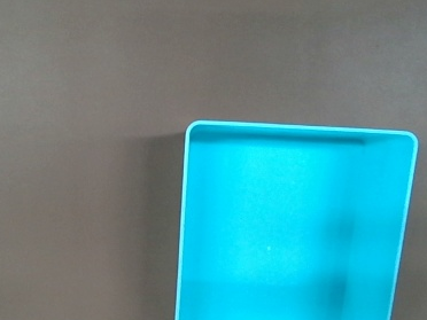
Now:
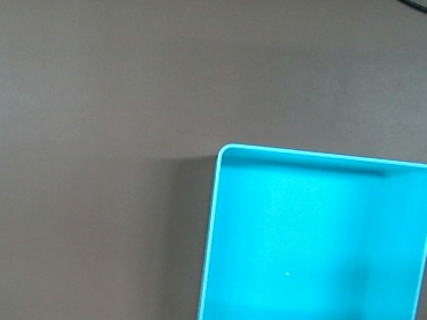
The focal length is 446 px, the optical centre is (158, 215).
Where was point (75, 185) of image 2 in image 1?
[46, 169]
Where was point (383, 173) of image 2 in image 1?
[363, 140]
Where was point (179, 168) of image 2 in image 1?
[151, 146]
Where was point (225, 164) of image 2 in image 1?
[196, 141]
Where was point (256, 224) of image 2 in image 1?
[233, 199]
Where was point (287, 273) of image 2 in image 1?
[267, 247]
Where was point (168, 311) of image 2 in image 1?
[149, 291]
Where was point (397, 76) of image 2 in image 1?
[374, 37]
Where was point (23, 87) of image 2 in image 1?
out of view
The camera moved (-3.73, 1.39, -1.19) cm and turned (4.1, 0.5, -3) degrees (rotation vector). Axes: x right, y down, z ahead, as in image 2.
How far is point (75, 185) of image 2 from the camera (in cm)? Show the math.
In image 1: (46, 169)
Lens distortion: small
Corrected for the turn = (46, 169) rotated by (-4.1, -0.5, 3) degrees = (44, 195)
Disparity in x = 44 − 75 = -31 px
Pixels from centre = 44 − 158 = -114 px
Depth = (focal length × move right − pixels from centre × move ahead) / disparity = (446 × (-3.73) − (-114) × (-1.19)) / (-31) = (-1663.58 − 135.66) / (-31) = -1799.24 / (-31) = 58.0 cm
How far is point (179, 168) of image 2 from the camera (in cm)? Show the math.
In image 1: (151, 146)
Lens distortion: small
Corrected for the turn = (151, 146) rotated by (-4.1, -0.5, 3) degrees = (150, 178)
Disparity in x = 150 − 179 = -29 px
Pixels from centre = 150 − 158 = -8 px
Depth = (focal length × move right − pixels from centre × move ahead) / disparity = (446 × (-3.73) − (-8) × (-1.19)) / (-29) = (-1663.58 − 9.52) / (-29) = -1673.1 / (-29) = 57.7 cm
